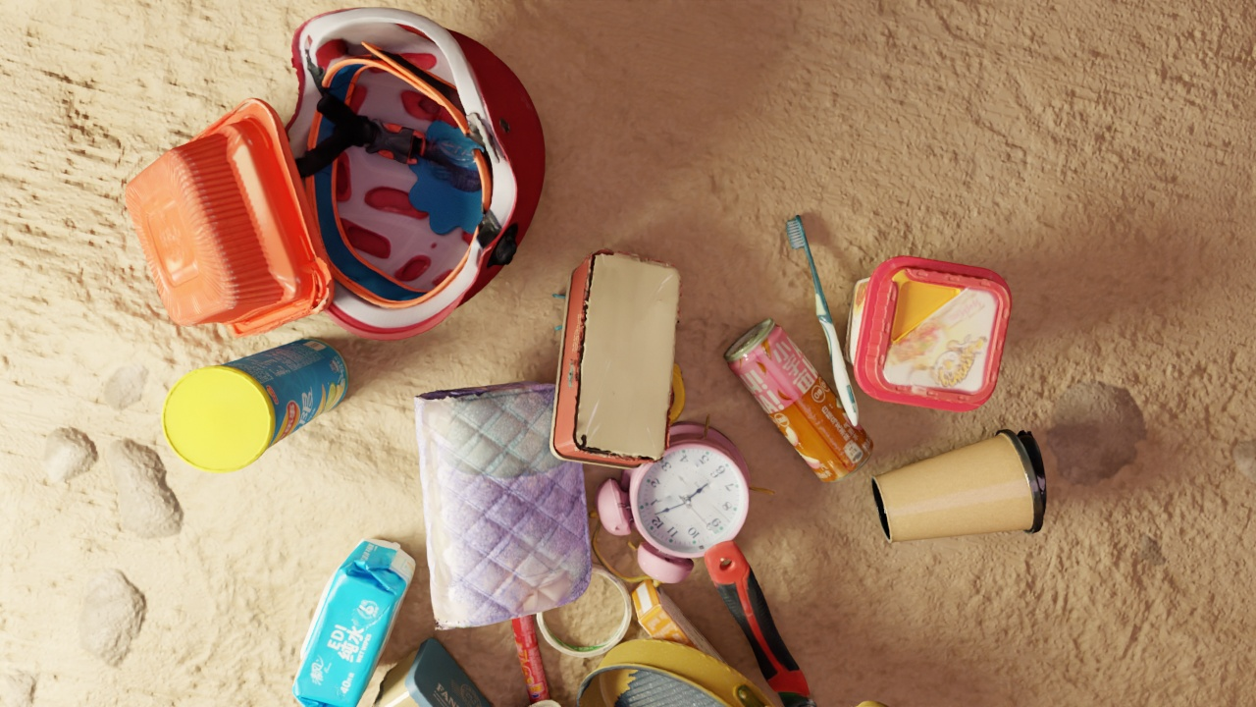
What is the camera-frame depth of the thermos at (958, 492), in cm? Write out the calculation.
Edges: (872, 489), (1045, 477)
True size across the view: about 15.3 cm
Apparent size = sqrt((1045 - 872)^2 + (489 - 477)^2) = 173 px
Focal length: about 900 px
Depth = focal length * true size / apparent size = 900 * 15.3 / 173 = 79.6 cm
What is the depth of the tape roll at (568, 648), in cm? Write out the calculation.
Edges: (553, 648), (626, 587)
True size across the view: about 8.7 cm
Apparent size = sqrt((626 - 553)^2 + (648 - 587)^2) = 95 px
Depth = focal length * true size / apparent size = 900 * 8.7 / 95 = 82.4 cm
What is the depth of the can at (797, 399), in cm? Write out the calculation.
Edges: (744, 334), (854, 471)
True size across the view: about 15.4 cm
Apparent size = sqrt((854 - 744)^2 + (471 - 334)^2) = 176 px
Depth = focal length * true size / apparent size = 900 * 15.4 / 176 = 78.8 cm
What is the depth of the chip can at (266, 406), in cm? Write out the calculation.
Edges: (164, 433), (348, 381)
True size across the view: about 14.5 cm
Apparent size = sqrt((348 - 164)^2 + (433 - 381)^2) = 191 px
Depth = focal length * true size / apparent size = 900 * 14.5 / 191 = 68.3 cm
